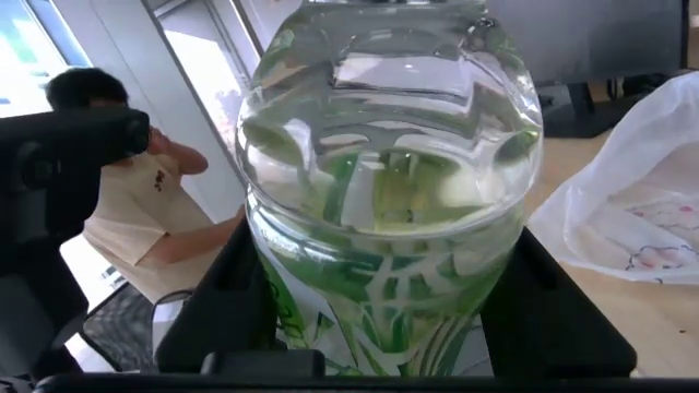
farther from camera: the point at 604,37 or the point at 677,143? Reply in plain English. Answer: It would be the point at 604,37.
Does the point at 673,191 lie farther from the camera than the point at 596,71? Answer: no
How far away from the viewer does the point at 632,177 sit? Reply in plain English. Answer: About 0.523 m from the camera.
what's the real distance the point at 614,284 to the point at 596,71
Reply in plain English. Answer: ~0.595 m
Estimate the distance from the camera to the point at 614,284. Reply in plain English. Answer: About 0.401 m.
